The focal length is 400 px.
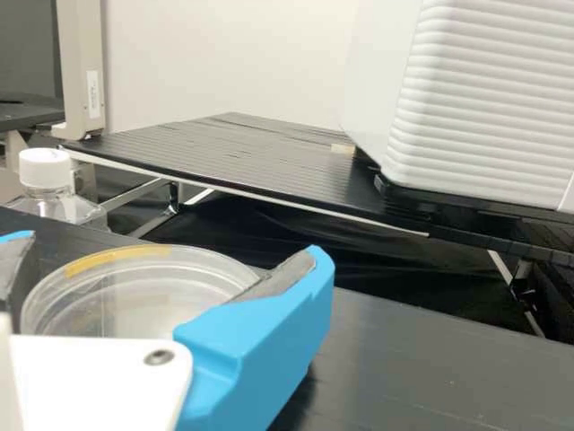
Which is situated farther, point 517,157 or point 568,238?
point 568,238

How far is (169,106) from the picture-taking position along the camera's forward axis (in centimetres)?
114.6

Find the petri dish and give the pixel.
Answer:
(169,292)

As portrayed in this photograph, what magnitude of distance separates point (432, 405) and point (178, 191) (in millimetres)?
637

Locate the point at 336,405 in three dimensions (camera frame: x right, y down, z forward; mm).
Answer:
(18, 70, 150)

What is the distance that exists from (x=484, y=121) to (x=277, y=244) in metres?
0.447

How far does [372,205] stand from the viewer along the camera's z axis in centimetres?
40.0

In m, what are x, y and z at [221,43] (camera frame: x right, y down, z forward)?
(-0.170, -0.443, 1.051)

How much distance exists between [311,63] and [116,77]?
569mm

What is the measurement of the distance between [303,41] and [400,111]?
780mm

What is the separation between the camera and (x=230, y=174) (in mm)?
428

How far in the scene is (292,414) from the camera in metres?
0.144

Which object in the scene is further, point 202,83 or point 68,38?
point 202,83

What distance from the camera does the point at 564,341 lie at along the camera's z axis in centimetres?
47.7

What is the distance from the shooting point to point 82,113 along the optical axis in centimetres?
44.8

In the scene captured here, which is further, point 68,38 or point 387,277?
point 387,277

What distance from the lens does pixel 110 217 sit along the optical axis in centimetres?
68.6

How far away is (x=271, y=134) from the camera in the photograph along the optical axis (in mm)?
743
